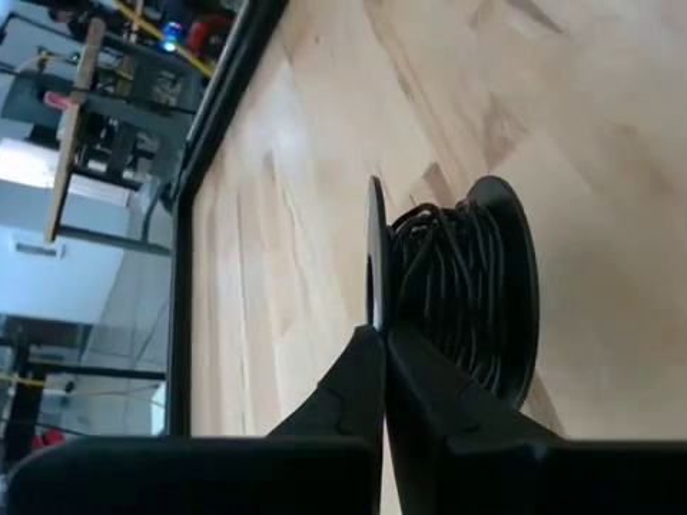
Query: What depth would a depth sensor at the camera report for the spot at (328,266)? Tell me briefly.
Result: 29.3 cm.
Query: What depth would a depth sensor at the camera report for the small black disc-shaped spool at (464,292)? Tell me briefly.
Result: 12.0 cm.
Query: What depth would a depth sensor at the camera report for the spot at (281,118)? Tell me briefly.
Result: 41.6 cm.
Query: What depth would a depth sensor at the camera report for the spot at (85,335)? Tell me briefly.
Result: 502.5 cm.
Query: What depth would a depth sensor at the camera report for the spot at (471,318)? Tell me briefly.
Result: 11.8 cm.
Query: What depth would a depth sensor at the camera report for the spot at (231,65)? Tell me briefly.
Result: 56.3 cm.
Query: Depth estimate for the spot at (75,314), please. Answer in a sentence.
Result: That's 500.4 cm.
